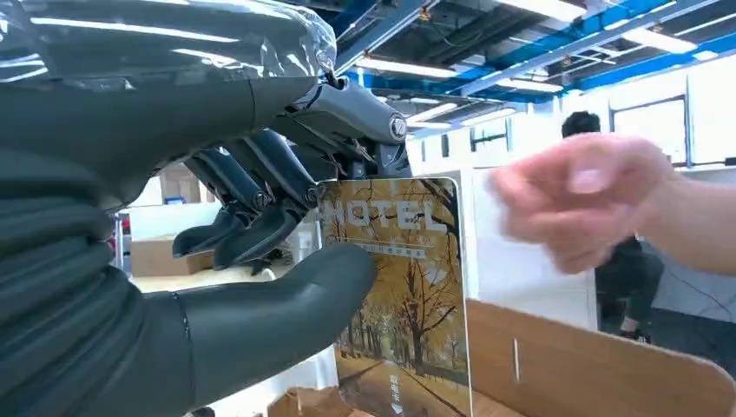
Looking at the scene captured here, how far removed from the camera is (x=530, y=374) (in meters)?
0.207

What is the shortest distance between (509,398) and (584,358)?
6.0 centimetres

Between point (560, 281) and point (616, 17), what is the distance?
447.7 cm

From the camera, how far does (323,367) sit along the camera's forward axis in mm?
337

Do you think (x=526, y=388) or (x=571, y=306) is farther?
(x=571, y=306)

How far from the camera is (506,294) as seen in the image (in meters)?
0.396

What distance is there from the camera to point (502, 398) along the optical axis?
0.739ft

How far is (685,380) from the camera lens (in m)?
0.148

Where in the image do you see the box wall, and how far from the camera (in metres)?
[600, 366], 0.176 metres

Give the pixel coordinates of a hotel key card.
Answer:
(404, 296)

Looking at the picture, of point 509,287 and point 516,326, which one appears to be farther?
point 509,287

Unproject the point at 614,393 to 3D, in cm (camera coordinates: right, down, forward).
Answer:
(11.2, 8.5, 17.1)

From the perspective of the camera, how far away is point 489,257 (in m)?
0.388

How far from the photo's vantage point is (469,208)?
0.381 m

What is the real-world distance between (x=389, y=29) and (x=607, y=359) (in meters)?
3.817

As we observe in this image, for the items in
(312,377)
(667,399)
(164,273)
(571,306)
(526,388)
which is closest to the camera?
(667,399)

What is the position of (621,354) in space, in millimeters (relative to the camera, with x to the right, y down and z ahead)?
(113, 65, 167)

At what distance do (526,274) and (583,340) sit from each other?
23.8 cm

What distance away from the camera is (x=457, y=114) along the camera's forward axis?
17.572 feet
